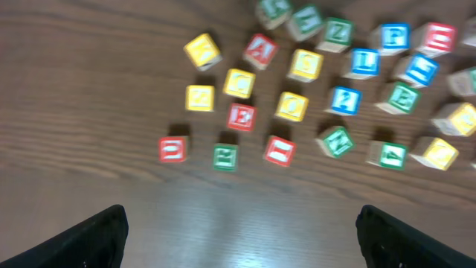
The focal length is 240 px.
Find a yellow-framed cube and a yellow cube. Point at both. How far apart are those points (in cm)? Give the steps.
Yellow-framed cube: pixel (198, 103), depth ≈ 29.5 cm
Yellow cube: pixel (240, 78), depth ≈ 29.2 cm
Offset across the image ≈ 5.9 cm
Depth offset = 29.5 - 29.2 = 0.3 cm
Distance = √(offset across the image² + depth offset²) = √(5.9² + 0.3²) = 5.9 cm
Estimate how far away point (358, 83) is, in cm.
31.9
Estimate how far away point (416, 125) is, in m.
0.320
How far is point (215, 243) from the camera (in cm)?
33.3
